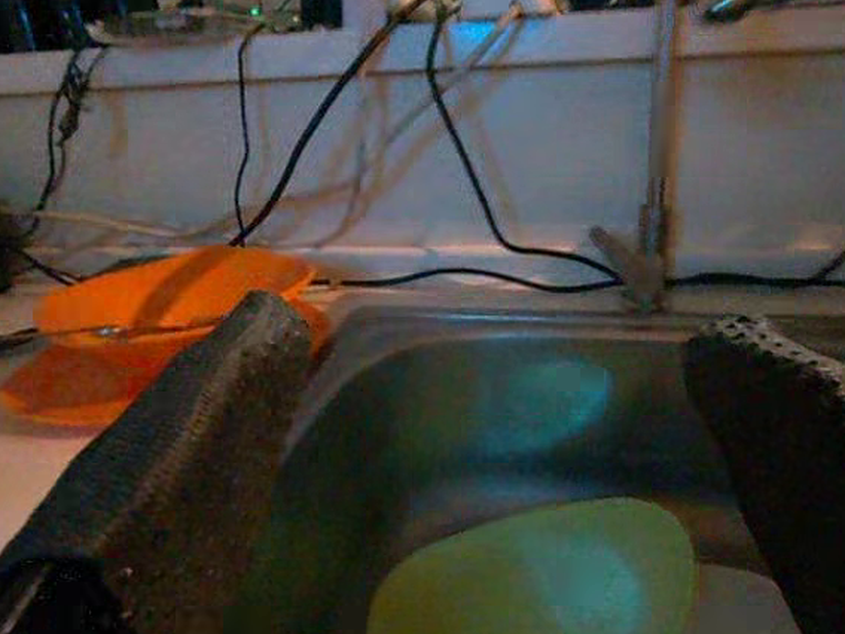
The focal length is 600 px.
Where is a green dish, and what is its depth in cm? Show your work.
Location: (536, 587)
Endpoints: (389, 575), (696, 575)
Apparent size = 696 - 389 = 307 px
Physical size ≈ 22.8 cm
Depth = focal length × physical size / apparent size = 600 × 22.8 / 307 = 44.6 cm
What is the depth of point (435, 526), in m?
0.507
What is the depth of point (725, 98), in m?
0.478
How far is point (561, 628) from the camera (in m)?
0.369
